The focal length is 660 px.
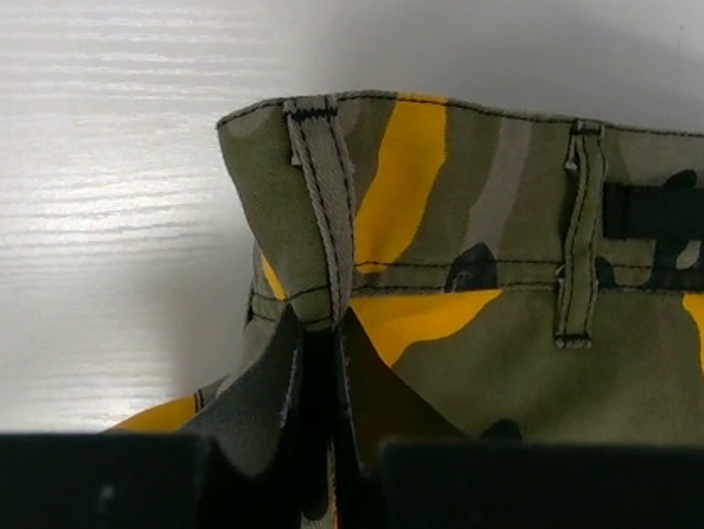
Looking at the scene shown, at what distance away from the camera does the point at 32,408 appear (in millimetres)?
243

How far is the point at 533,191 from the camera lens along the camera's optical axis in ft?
0.63

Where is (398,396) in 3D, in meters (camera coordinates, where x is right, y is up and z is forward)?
(0.007, -0.019, 0.096)

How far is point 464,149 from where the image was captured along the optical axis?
0.601 ft

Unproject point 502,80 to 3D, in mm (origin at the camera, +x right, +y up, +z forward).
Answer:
(49, 60, 216)

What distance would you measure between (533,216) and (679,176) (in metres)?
0.05

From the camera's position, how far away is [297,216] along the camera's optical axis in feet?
0.47

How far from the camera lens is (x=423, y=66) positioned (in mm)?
213

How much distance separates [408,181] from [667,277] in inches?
3.31

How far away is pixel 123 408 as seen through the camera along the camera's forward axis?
24.4 centimetres

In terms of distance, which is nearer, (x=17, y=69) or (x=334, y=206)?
(x=334, y=206)

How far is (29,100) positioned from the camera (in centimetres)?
21.1

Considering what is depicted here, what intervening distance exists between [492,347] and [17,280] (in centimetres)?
16.4

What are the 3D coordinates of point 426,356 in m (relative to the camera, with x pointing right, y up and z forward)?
(0.020, -0.025, 0.180)

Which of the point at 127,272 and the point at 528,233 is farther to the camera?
the point at 127,272

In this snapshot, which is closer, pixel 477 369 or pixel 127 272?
pixel 477 369

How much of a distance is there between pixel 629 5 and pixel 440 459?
0.21 m

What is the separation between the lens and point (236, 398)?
95 millimetres

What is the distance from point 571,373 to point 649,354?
0.081ft

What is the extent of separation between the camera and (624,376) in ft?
0.62

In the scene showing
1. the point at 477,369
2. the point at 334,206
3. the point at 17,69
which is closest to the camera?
the point at 334,206

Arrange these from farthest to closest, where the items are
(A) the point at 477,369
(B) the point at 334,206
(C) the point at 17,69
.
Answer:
(C) the point at 17,69
(A) the point at 477,369
(B) the point at 334,206

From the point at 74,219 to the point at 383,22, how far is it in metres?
0.12
